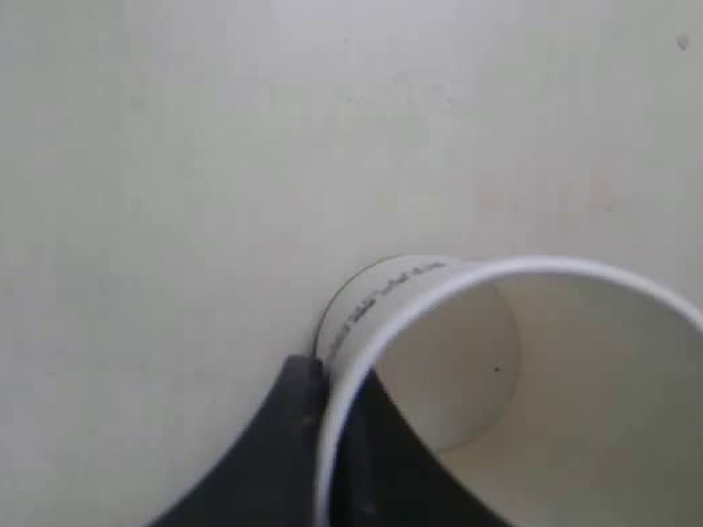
- Please verify whether the lens is less than 340 mm from the white paper cup seen at x=547, y=376.
= Yes.
- Estimate depth: point x=292, y=320. Report lengths in millimetres.
= 168
- From the camera, how far is point x=292, y=198? Report lengths in millimetres.
= 168
- Which lies at a shorter distance from the camera: point x=516, y=3 or point x=530, y=500?
= point x=530, y=500
- how about point x=283, y=103, is it farther than 120 mm from the camera
= Yes.
